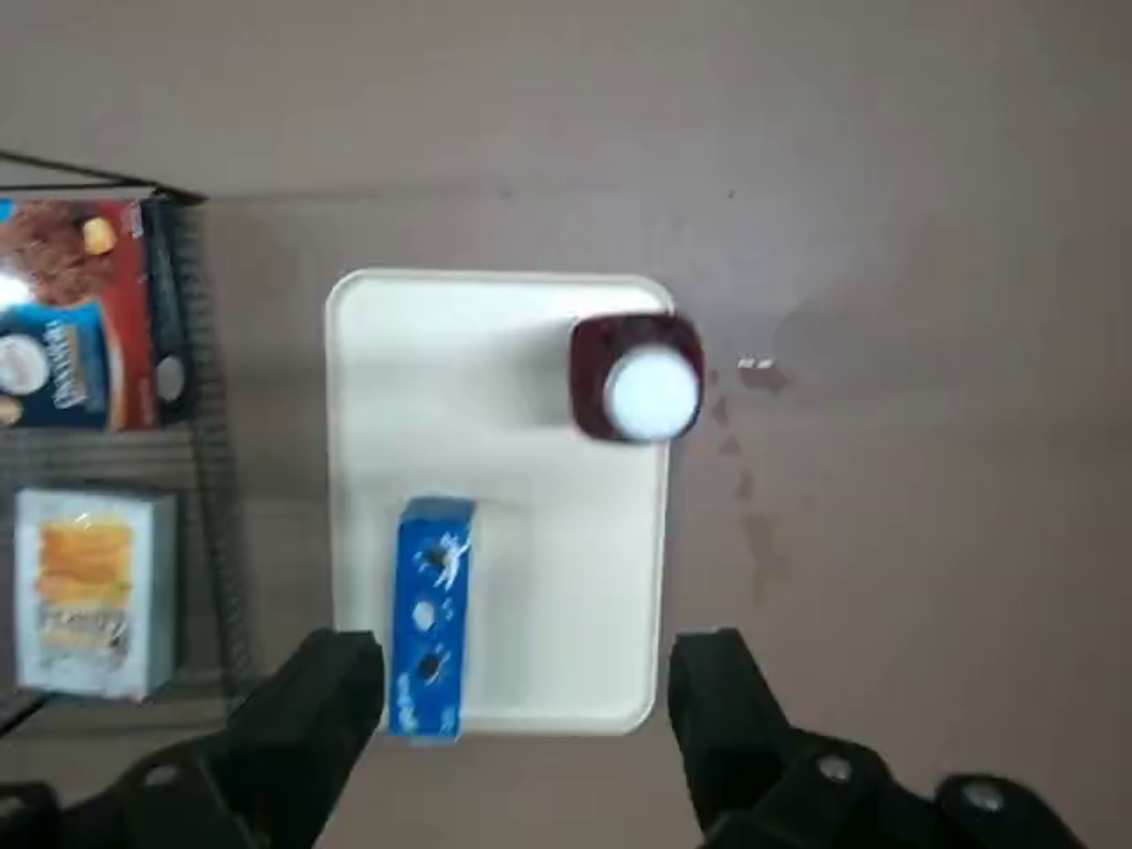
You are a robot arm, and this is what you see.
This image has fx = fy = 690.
Question: how big is the pale Franzzi box lengthwise
Answer: 16.1cm

